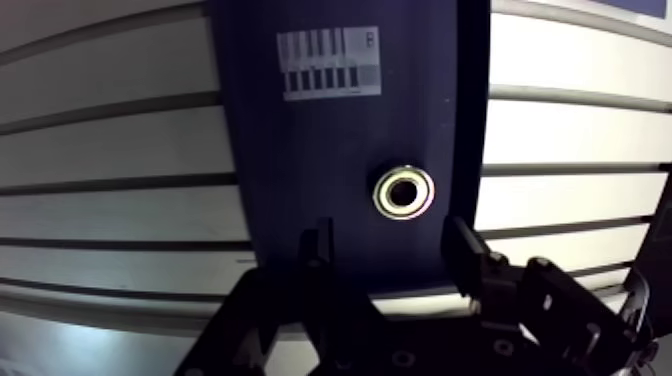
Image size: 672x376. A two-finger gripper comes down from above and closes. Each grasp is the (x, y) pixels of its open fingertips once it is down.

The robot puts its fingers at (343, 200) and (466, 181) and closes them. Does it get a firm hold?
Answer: No

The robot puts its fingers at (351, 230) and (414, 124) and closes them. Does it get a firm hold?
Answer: No

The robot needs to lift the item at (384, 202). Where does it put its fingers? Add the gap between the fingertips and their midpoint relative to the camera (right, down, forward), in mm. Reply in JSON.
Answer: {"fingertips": [[380, 228], [425, 145]], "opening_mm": 58, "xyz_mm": [46, -2, 217]}

